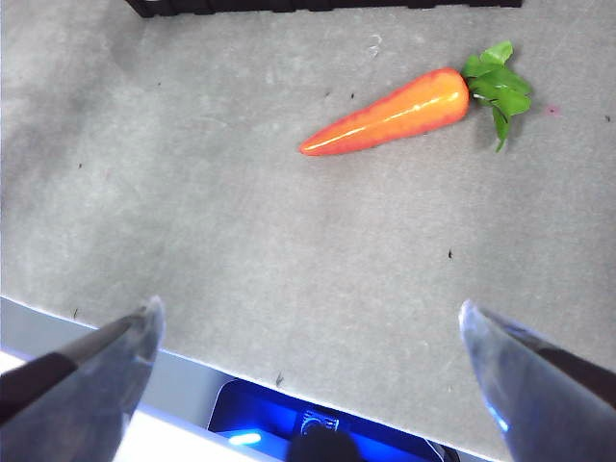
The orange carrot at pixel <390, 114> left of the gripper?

no

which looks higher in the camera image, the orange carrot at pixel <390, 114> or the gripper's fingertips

the orange carrot at pixel <390, 114>

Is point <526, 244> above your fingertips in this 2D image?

yes

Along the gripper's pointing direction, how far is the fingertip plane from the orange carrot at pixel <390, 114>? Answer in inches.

9.1

